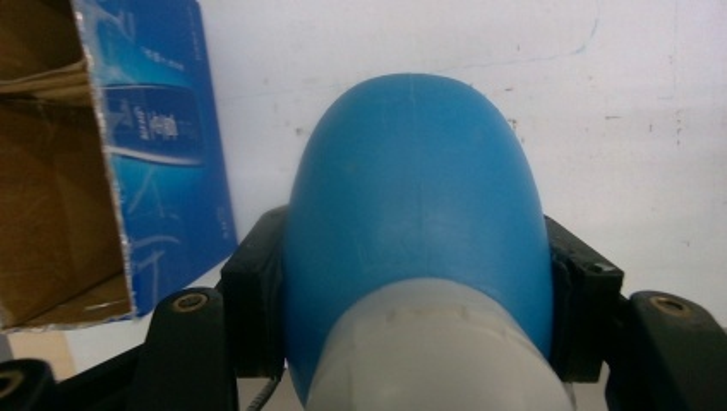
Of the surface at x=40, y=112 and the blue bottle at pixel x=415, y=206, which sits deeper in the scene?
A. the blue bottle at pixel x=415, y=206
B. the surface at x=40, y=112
B
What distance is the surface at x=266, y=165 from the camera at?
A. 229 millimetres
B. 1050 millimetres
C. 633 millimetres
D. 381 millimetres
D
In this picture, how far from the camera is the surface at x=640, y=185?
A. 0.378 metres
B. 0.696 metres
A
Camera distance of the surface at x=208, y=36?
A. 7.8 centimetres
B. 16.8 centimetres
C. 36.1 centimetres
C
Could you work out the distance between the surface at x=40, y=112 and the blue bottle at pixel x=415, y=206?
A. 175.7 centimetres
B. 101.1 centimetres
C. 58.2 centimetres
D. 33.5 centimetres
D
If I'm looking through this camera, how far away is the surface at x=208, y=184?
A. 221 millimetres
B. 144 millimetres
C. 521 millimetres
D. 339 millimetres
D
